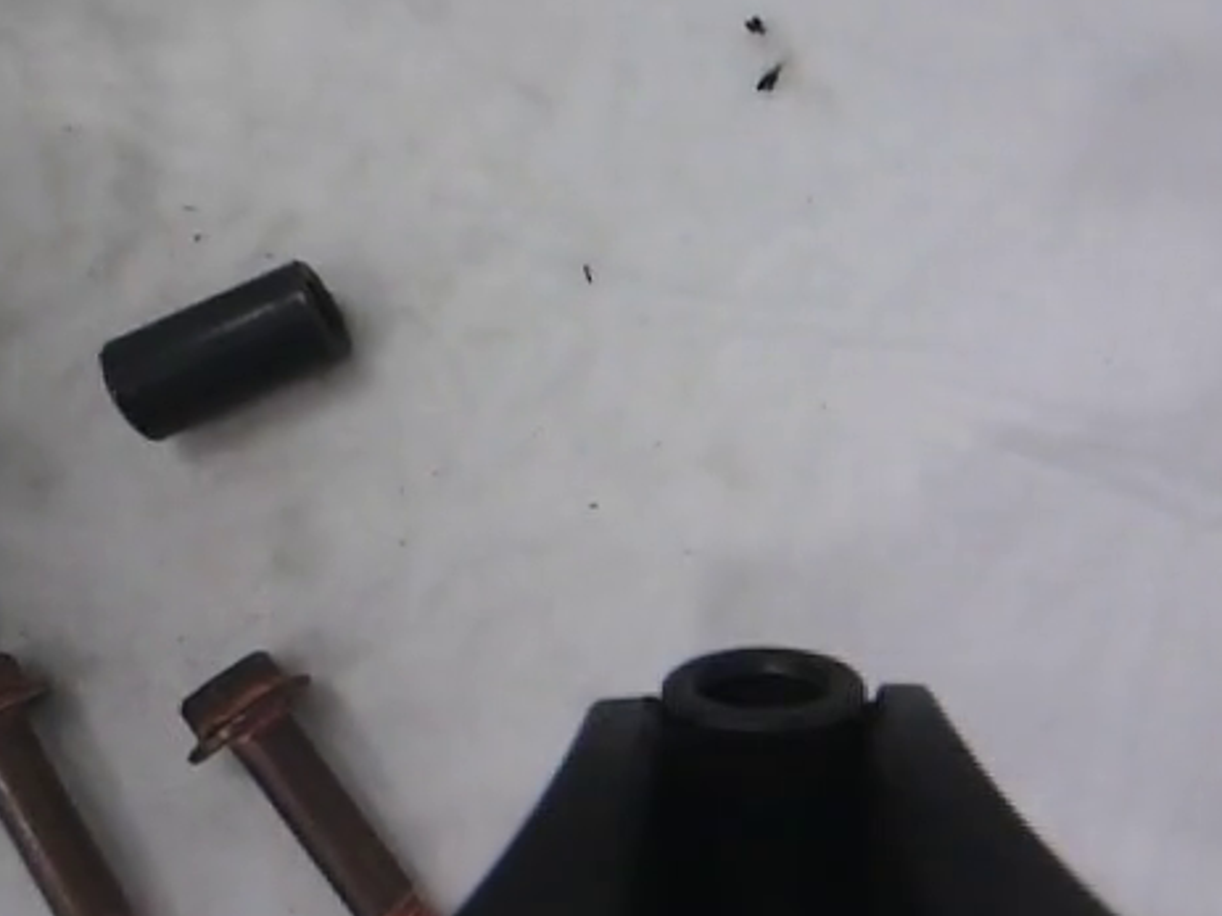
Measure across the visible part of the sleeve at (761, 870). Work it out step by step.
Real size ≈ 1.6 cm
Opposite edges: (665, 870), (866, 872)
Size in the image = √((866 - 665)² + (872 - 870)²) = 201 px
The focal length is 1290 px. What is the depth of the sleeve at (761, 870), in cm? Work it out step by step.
Distance from the camera = focal length × real size / size in the image = 1290 × 1.6 / 201 = 10.3 cm
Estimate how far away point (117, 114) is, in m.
0.215
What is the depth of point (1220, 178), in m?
0.218
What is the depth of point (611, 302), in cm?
21.4
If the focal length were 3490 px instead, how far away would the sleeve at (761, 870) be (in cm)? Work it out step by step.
Distance from the camera = focal length × real size / size in the image = 3490 × 1.6 / 201 = 27.8 cm
